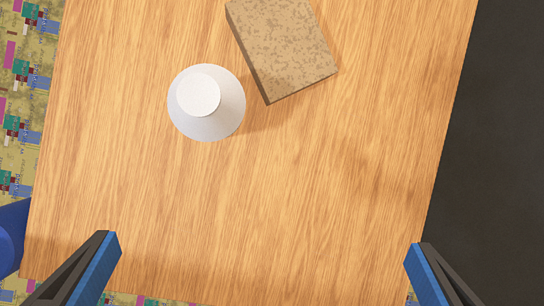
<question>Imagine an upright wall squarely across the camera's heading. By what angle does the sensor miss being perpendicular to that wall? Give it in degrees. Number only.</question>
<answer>7</answer>
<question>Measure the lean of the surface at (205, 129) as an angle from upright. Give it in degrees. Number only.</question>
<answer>28</answer>
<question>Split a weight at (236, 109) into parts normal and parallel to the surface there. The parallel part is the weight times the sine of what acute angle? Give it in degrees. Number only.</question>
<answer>62</answer>
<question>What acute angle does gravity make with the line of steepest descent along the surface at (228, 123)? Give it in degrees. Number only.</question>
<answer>28</answer>
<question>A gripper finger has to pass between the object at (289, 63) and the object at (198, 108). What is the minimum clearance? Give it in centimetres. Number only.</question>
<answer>3</answer>
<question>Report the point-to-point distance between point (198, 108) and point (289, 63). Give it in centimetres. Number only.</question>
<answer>19</answer>
